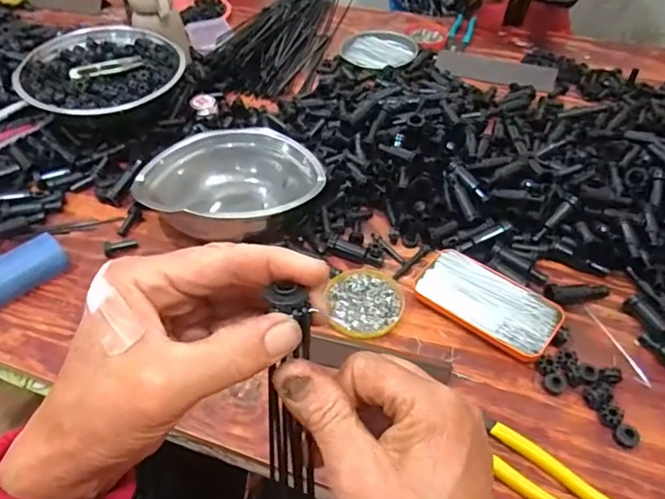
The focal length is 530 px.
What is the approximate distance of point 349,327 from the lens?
1.780 ft

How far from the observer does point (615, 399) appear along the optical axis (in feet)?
1.580

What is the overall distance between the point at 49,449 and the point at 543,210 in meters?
0.561

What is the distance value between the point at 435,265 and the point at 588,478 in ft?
0.807

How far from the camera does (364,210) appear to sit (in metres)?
0.671

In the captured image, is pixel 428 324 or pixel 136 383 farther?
pixel 428 324

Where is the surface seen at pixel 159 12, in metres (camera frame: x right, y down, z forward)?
(-0.265, -0.363, 0.806)

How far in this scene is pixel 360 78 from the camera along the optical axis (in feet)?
2.855

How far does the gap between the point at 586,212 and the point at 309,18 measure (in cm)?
68.0

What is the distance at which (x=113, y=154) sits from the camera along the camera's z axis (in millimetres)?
725

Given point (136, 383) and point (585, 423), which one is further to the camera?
point (585, 423)

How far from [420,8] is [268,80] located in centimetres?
53.3

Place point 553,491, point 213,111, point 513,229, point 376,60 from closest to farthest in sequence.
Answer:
1. point 553,491
2. point 513,229
3. point 213,111
4. point 376,60

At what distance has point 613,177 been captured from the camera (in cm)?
63.7

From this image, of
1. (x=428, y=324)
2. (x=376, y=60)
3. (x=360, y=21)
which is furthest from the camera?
(x=360, y=21)

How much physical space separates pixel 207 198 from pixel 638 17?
171.1 cm

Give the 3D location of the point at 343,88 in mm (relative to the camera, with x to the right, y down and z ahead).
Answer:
(18, -260, 849)

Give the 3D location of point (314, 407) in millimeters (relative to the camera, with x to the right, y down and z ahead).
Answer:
(-8, 71, 235)

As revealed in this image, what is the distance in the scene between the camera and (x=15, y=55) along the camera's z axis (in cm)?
80.7

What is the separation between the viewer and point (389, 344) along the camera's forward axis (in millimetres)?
526

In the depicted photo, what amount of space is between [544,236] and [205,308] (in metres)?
0.472

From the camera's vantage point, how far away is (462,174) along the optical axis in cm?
64.4

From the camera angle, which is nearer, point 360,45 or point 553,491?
point 553,491
